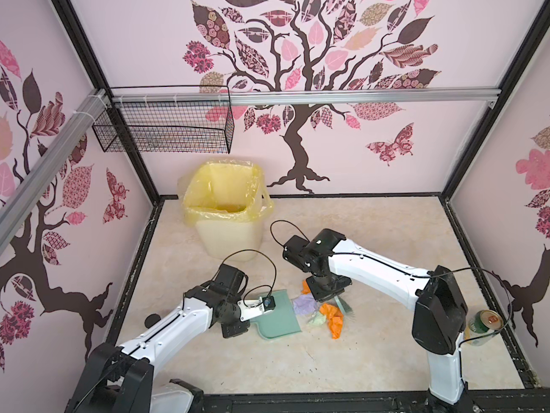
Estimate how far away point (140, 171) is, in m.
1.120
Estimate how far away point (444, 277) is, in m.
0.507
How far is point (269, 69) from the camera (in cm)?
89.6
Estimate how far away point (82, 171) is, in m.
0.840
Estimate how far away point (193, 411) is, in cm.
65.5
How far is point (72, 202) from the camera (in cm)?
80.1
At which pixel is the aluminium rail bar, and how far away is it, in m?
(90, 116), 0.812 m
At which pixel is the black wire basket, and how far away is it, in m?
(157, 119), 0.957 m
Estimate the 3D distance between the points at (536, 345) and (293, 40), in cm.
107.5
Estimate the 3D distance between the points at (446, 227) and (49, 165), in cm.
121.3
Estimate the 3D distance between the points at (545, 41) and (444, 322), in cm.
82.4
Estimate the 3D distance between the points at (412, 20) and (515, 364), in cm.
96.2
